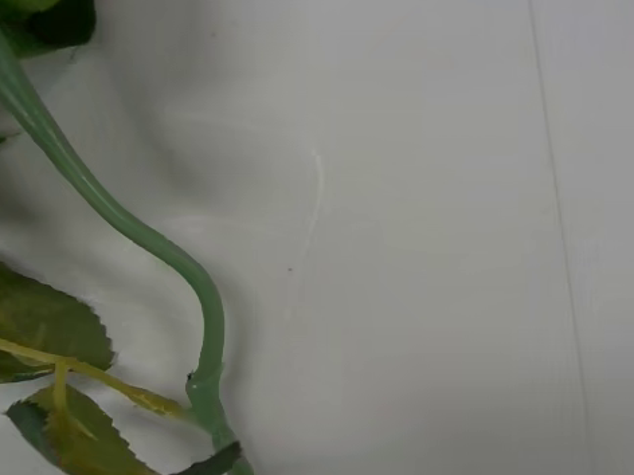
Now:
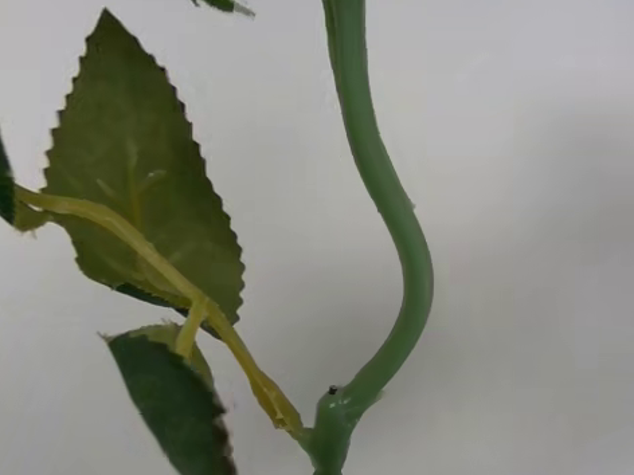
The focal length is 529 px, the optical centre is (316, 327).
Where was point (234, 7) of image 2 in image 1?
out of view
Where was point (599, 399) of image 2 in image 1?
out of view
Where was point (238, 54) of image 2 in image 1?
out of view
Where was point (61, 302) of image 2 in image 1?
out of view
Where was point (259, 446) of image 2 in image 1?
out of view
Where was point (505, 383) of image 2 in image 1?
out of view
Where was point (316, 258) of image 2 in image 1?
[322, 246]
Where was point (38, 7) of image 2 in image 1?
out of view
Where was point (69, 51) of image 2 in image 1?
out of view
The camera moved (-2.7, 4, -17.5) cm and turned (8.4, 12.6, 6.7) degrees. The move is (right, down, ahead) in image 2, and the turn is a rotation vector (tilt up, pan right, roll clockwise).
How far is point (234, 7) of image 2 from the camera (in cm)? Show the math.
Match in image 1: out of view, so can't triangulate
Depth ≈ 28.9 cm
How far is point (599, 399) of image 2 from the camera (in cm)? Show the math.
Match in image 1: out of view, so can't triangulate
Depth ≈ 35.5 cm
